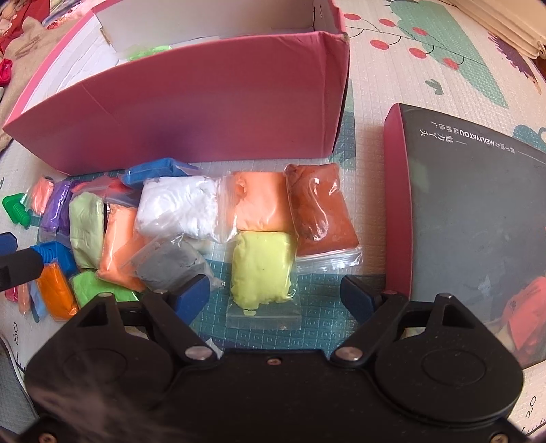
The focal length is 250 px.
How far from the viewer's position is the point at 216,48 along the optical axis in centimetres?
9.4

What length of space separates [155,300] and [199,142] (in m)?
0.12

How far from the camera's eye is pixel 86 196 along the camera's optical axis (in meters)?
0.15

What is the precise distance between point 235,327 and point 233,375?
11.3cm

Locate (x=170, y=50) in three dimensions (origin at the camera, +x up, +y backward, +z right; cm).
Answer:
(8.0, -9.3, -4.9)

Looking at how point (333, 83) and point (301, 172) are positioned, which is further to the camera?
point (301, 172)

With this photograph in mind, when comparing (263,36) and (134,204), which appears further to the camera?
(134,204)

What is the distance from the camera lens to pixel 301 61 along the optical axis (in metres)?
0.10

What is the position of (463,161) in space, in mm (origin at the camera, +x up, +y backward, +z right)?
(43, -146, 140)

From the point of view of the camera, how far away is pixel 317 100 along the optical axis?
12.8 cm

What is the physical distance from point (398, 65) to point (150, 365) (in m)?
0.32

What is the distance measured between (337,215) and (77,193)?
0.19 m

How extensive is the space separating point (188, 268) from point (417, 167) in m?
0.16

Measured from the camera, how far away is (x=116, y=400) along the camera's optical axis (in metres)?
0.03

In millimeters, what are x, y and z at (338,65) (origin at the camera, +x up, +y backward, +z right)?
(74, -103, 31)

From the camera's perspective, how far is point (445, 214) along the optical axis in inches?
5.39

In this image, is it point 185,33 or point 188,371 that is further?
point 185,33

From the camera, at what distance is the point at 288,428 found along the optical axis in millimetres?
35

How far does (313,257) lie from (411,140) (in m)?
0.11

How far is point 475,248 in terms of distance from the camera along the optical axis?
128mm

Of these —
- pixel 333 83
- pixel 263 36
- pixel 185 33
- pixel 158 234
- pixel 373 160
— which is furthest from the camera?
pixel 185 33

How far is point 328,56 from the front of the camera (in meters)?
0.10

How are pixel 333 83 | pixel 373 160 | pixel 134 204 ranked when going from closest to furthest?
pixel 333 83 < pixel 134 204 < pixel 373 160
